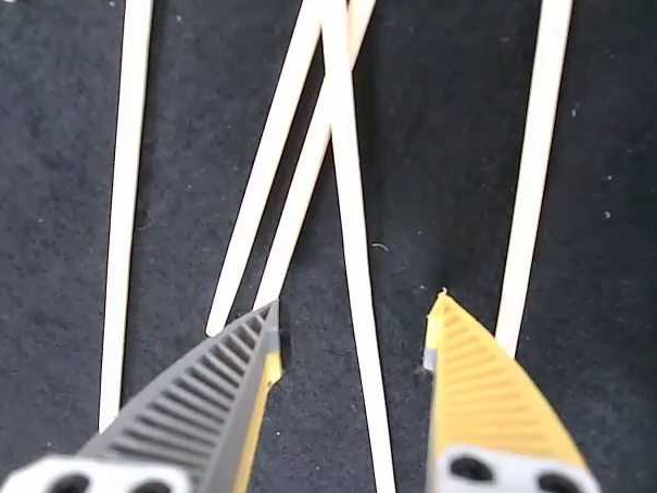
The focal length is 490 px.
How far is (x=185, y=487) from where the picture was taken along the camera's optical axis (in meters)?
0.069

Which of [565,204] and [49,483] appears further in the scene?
[565,204]

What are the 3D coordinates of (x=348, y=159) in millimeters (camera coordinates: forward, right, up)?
(125, 5, 22)

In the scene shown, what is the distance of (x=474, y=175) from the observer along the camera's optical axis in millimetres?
125

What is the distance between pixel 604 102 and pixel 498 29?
3.0 cm

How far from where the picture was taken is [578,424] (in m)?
0.144

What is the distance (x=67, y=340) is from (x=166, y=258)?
45mm

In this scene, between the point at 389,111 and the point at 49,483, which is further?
the point at 389,111

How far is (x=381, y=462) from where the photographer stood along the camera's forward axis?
0.505ft

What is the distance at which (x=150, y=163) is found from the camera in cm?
13.2

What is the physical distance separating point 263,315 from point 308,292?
23 mm

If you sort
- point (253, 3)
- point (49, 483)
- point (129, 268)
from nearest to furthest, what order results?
point (49, 483)
point (253, 3)
point (129, 268)

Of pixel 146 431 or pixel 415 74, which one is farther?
pixel 415 74

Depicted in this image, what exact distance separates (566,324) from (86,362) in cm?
14.2

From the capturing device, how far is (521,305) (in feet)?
0.441

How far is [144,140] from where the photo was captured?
0.428 ft

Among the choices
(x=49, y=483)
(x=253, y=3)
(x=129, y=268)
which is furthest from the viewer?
(x=129, y=268)

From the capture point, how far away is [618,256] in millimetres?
128

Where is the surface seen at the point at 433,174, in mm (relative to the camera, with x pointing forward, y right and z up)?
(126, 27, 18)

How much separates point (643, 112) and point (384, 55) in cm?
6.1

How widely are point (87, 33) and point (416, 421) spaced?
0.140 m

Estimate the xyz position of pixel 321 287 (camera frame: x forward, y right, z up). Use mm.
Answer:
(139, -2, -11)

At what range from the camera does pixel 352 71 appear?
12.0 cm
